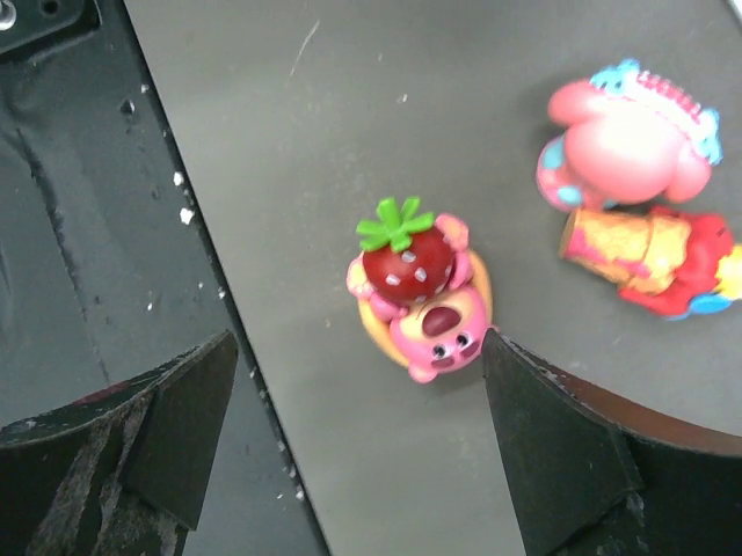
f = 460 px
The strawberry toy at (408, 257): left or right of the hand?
Right.
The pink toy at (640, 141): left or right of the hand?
Right.
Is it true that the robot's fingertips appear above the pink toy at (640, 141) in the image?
No.
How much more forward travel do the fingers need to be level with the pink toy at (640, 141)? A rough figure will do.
~0.05 m.
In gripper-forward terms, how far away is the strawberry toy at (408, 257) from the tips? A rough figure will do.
~0.02 m.
